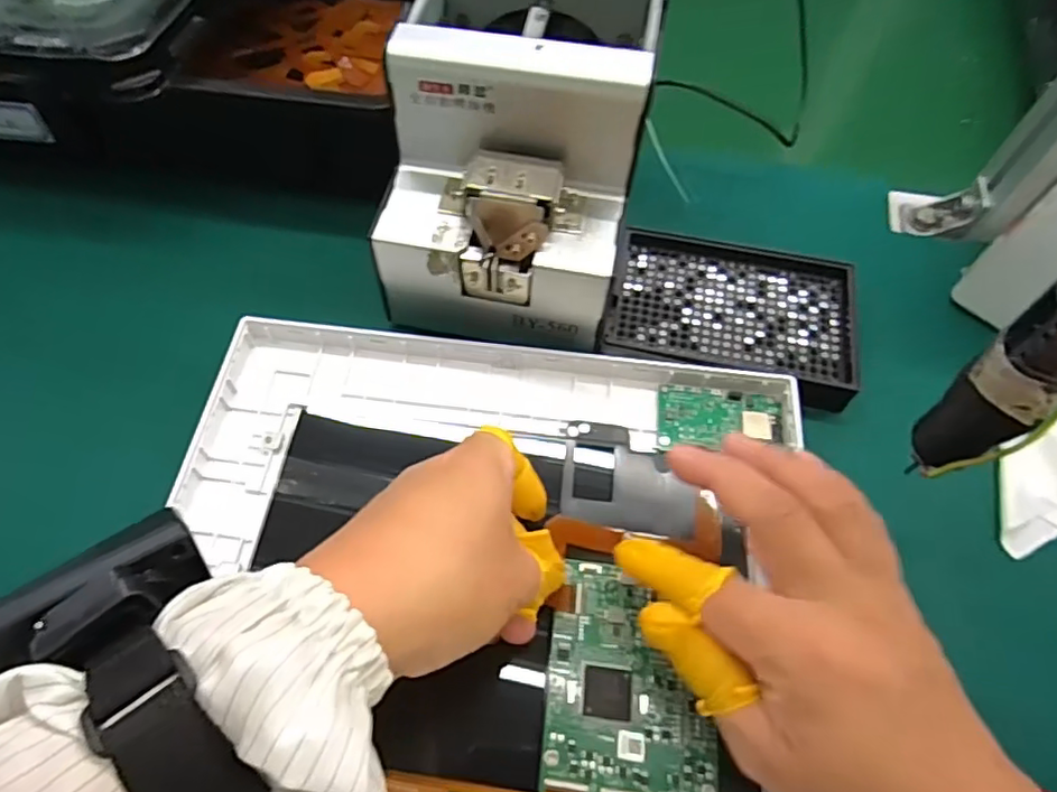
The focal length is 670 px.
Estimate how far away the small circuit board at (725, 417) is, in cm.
35.1
